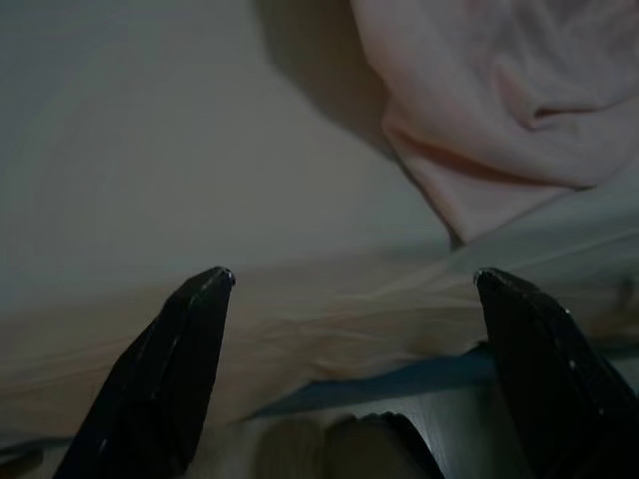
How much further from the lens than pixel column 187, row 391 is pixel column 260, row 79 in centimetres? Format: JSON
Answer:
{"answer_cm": 12.5}
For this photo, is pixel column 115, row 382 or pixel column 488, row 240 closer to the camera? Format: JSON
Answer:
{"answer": "pixel column 115, row 382"}
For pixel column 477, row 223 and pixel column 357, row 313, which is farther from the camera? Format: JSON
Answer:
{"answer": "pixel column 357, row 313"}
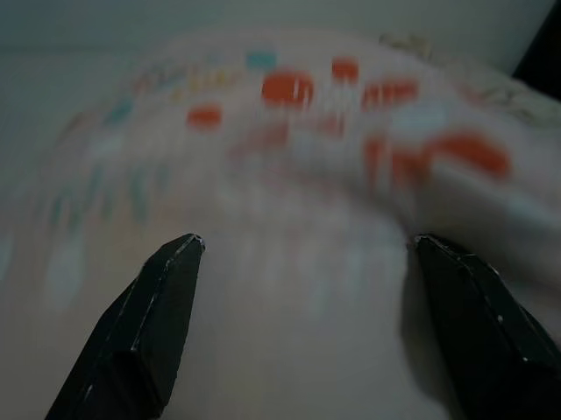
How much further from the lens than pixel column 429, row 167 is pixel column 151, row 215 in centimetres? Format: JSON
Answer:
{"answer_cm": 2.1}
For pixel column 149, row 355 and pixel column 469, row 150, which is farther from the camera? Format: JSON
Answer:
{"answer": "pixel column 469, row 150"}
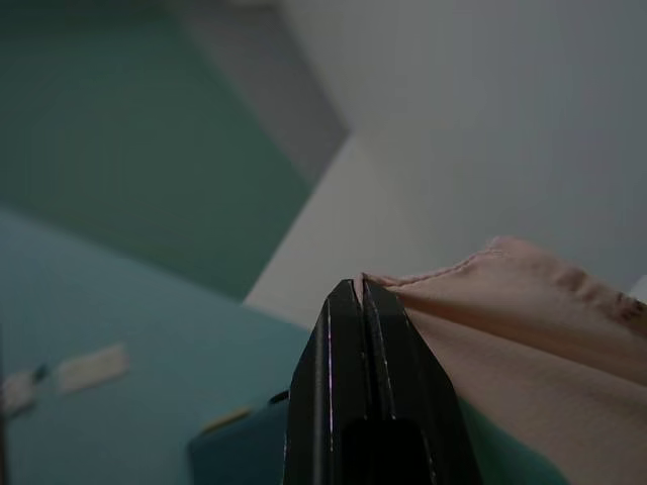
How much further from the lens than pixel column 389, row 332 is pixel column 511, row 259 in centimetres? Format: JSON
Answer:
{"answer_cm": 4.2}
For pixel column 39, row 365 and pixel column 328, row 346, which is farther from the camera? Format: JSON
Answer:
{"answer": "pixel column 39, row 365"}
